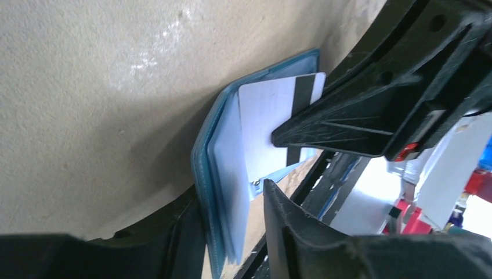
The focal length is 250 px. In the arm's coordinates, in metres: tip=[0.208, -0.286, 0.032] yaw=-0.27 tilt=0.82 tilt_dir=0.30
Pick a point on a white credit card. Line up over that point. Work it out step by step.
White credit card: pixel (267, 122)
Where the gripper would land: (235, 182)
Error right in the picture ≈ 0.039 m
Error up in the picture ≈ 0.024 m
Picture right, in the arm's axes = (cos(yaw), sin(yaw)) = (cos(-0.27), sin(-0.27)) = (0.964, -0.267)
Picture up, in the arm's axes = (-sin(yaw), cos(yaw)) = (0.267, 0.964)
Move = error right × picture right + error up × picture up = 0.039 × (0.964, -0.267) + 0.024 × (0.267, 0.964) = (0.044, 0.013) m
New position = tip + move = (0.208, -0.286) + (0.044, 0.013) = (0.252, -0.273) m
Length of the move = √(0.044² + 0.013²) = 0.046 m
Lined up before the move (within 0.02 m)? 0.046 ≥ 0.02, so no
